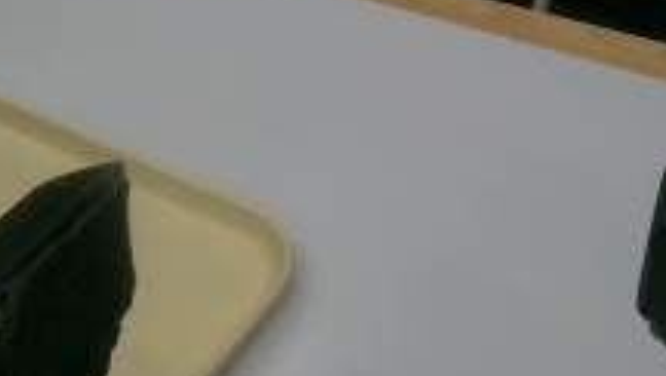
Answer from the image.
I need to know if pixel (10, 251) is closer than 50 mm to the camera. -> No.
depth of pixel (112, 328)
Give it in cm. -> 8.5 cm.
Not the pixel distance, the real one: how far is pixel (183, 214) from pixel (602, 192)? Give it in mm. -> 196 mm.
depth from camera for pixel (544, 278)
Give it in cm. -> 27.8 cm.
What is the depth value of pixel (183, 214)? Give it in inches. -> 11.5 in.
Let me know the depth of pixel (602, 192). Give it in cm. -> 32.2 cm.
